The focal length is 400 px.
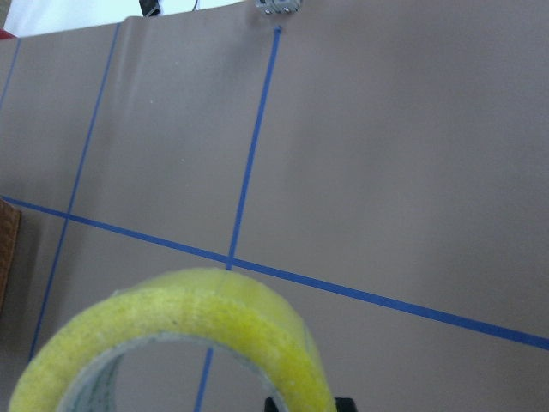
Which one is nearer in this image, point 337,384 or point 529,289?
point 529,289

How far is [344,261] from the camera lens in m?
0.450

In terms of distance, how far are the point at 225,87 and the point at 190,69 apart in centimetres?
8.2

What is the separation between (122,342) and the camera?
102 millimetres

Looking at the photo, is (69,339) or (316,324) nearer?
(69,339)

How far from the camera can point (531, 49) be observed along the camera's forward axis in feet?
1.305

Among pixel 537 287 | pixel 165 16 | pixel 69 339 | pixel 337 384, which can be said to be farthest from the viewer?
pixel 165 16

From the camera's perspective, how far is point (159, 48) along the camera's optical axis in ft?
2.162

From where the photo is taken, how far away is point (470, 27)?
430 mm

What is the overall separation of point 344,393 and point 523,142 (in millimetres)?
315

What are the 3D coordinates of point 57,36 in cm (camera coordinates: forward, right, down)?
(81.4, -44.8, -34.7)

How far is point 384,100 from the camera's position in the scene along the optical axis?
46.1 cm

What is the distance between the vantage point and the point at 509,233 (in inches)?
14.91

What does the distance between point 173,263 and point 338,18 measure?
1.301ft

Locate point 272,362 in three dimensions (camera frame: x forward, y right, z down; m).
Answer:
(0.102, -0.001, 0.041)

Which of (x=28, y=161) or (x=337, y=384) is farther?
(x=28, y=161)

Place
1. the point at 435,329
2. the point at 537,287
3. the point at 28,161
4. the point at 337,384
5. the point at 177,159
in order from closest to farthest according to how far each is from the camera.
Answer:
the point at 537,287 < the point at 435,329 < the point at 337,384 < the point at 177,159 < the point at 28,161

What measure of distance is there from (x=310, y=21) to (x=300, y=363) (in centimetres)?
51.4

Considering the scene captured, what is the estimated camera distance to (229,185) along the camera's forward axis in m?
0.544

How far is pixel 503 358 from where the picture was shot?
1.190 ft

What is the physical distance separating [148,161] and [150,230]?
11.1 cm

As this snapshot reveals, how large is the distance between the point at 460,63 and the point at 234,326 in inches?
16.97

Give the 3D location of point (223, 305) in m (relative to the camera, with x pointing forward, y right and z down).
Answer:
(0.101, -0.013, 0.026)
